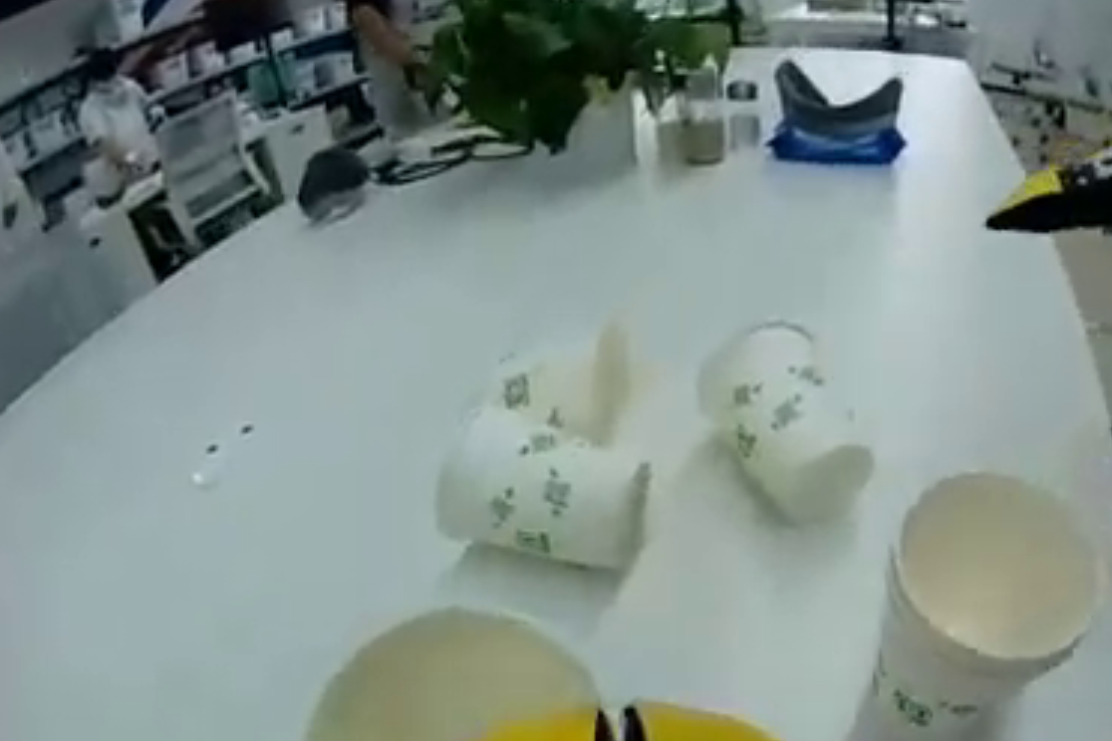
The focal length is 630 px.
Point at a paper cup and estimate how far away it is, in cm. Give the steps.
Location: (524, 485)
Edge pixels: (531, 551), (557, 432)
Size in the image = √((557 - 531)² + (551 - 432)²) = 122 px
Real size ≈ 5.6 cm
Distance = focal length · real size / size in the image = 630 · 5.6 / 122 = 28.9 cm
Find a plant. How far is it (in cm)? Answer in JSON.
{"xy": [524, 52], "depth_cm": 62.5}
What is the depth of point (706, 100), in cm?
74.8
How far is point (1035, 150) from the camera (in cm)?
292.0
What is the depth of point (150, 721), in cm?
24.8
